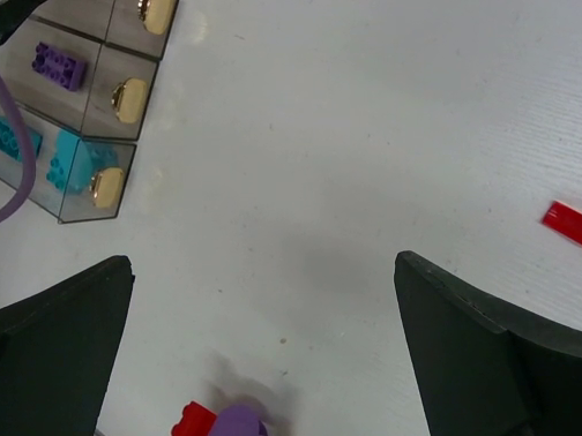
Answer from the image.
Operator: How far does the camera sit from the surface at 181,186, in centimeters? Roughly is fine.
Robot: 41 centimeters from the camera.
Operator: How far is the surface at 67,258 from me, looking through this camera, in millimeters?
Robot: About 487 millimeters.
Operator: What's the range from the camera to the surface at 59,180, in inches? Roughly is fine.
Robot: Around 18 inches.
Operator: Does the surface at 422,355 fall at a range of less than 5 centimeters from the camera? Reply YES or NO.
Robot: NO
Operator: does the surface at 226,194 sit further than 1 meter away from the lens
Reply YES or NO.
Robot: NO
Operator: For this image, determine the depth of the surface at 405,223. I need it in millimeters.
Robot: Somewhere near 328 millimeters.
